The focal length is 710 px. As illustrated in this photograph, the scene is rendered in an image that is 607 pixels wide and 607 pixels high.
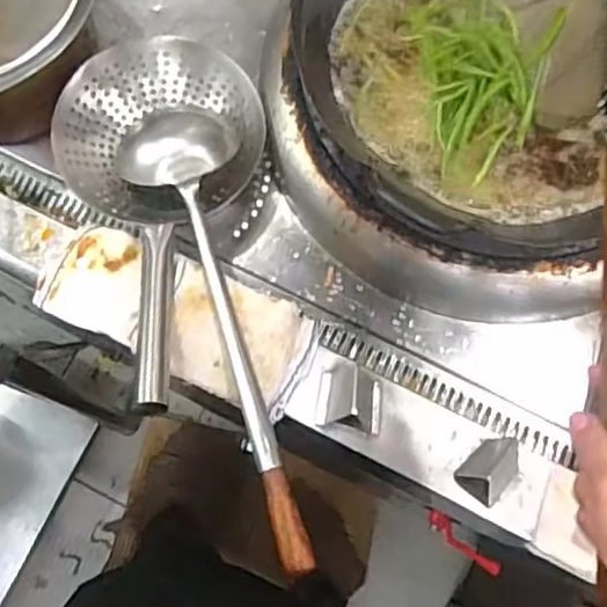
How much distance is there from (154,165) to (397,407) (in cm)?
35.6

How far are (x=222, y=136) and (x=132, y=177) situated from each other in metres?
0.11

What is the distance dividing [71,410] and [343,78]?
31.15 inches

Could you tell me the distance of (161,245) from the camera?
71.4 cm

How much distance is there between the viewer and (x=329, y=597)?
51.99 inches

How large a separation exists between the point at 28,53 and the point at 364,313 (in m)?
0.45

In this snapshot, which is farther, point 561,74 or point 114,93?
point 114,93

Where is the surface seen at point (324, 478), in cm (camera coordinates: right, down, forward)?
(3.8, 32.8, 140.6)

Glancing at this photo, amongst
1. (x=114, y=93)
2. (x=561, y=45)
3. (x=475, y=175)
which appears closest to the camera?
(x=561, y=45)

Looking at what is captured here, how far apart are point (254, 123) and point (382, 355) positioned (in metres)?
0.30

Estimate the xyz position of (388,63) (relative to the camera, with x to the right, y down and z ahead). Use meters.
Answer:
(0.086, -0.245, 0.700)

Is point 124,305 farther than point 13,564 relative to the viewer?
No

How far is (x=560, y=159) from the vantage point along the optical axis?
2.212 ft

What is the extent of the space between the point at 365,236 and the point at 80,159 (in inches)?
12.96

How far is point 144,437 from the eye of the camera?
1437mm

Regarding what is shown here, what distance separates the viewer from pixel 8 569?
116.3cm

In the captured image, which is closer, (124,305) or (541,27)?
(541,27)

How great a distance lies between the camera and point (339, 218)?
75.2 cm

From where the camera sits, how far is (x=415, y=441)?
0.71 m

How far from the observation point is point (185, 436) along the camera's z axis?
4.773 ft

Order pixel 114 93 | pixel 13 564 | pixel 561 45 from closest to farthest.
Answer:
pixel 561 45
pixel 114 93
pixel 13 564

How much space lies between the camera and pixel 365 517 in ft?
4.62

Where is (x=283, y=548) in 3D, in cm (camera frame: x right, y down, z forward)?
(-1.8, 20.3, 62.6)
